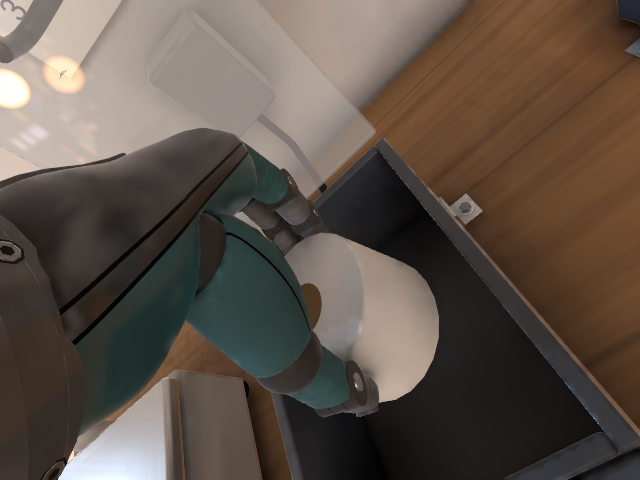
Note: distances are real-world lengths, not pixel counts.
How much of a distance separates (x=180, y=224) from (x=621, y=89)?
0.31 metres

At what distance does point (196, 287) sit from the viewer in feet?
0.27

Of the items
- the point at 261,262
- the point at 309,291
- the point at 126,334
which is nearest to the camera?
the point at 126,334

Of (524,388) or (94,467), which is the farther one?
(94,467)

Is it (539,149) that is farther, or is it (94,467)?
(94,467)

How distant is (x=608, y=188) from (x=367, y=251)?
0.17 m

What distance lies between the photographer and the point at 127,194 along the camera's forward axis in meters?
0.07

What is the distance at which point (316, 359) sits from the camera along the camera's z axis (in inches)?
4.40

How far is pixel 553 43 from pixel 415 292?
0.26 metres

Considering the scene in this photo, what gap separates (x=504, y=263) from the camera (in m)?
0.26

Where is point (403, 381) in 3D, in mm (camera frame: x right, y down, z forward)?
(40, 68, 177)

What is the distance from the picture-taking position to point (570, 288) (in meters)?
0.23

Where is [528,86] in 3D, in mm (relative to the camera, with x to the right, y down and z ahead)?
(167, -123, 297)

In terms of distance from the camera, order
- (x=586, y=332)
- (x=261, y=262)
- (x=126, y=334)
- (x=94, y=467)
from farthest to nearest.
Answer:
(x=94, y=467) > (x=586, y=332) > (x=261, y=262) > (x=126, y=334)

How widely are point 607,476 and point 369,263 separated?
0.11 metres

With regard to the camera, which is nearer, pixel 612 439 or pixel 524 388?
pixel 612 439

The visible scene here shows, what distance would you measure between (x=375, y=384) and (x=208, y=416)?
20.4 centimetres

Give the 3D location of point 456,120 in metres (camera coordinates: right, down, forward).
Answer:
(0.121, -0.106, 0.329)

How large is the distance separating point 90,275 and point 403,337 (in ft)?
0.45

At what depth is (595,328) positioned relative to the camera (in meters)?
0.21

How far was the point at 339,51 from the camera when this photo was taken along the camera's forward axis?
1.214 feet

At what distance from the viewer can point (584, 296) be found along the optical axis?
0.727 feet

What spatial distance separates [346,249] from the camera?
17.1cm
